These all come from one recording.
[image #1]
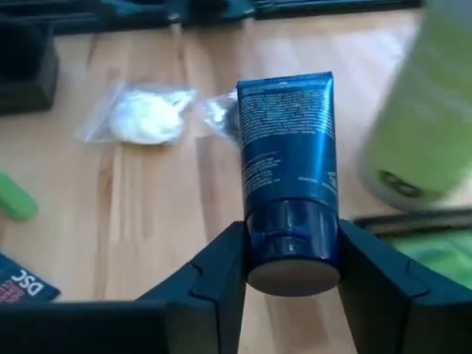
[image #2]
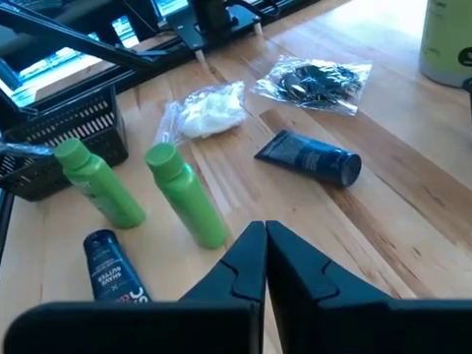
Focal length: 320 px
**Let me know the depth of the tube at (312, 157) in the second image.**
11in

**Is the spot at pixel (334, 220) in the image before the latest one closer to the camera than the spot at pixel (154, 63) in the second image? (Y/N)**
Y

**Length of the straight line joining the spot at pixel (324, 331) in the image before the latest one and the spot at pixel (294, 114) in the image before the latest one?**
9in

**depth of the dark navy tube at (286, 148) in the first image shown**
4in

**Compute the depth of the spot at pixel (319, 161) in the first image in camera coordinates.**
4in

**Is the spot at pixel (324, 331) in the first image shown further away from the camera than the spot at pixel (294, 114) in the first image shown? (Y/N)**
Y

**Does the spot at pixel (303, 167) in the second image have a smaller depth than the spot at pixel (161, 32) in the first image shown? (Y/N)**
Y

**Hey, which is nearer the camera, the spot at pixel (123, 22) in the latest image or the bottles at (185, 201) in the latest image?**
the bottles at (185, 201) in the latest image

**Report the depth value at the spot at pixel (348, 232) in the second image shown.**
9in

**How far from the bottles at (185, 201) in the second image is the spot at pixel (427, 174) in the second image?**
8in

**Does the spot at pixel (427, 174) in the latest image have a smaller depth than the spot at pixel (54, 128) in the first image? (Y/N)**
Y

